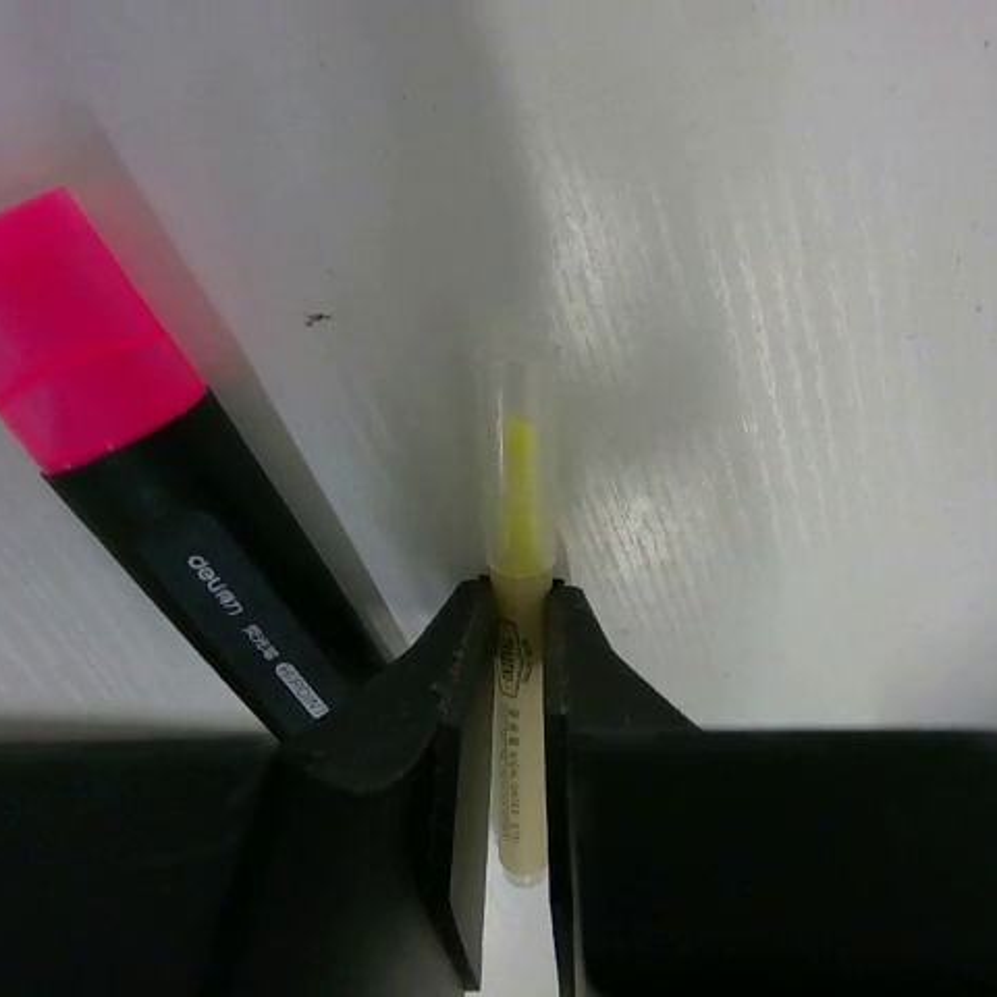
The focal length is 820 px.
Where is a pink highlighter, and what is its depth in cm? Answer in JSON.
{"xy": [23, 295], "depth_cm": 10.5}
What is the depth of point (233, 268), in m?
0.12
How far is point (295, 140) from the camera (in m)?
0.11
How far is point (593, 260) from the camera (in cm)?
12.7
